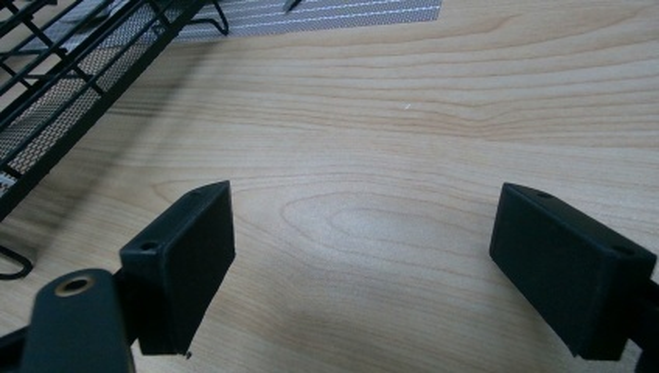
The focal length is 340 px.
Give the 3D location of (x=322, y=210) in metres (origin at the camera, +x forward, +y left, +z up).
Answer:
(0.136, 0.003, -0.010)

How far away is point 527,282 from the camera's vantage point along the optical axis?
0.258ft

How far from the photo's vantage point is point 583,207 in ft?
0.354

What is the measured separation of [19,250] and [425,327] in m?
0.202

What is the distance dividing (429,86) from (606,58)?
0.070 metres

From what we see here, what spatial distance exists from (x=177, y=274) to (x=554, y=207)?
81 mm

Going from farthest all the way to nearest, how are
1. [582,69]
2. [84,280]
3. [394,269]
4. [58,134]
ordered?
[58,134]
[582,69]
[394,269]
[84,280]

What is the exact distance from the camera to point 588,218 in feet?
0.232

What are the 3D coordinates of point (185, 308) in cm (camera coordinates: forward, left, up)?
(7.0, 3.0, -2.5)

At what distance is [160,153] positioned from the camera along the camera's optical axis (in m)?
0.187

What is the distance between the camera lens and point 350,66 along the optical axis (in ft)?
0.601

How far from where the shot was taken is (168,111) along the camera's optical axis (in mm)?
210

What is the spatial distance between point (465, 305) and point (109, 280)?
0.093 metres

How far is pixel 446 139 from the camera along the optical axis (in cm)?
13.8

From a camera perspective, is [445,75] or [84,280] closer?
[84,280]

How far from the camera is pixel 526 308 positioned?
9.8 centimetres

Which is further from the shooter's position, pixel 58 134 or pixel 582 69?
pixel 58 134

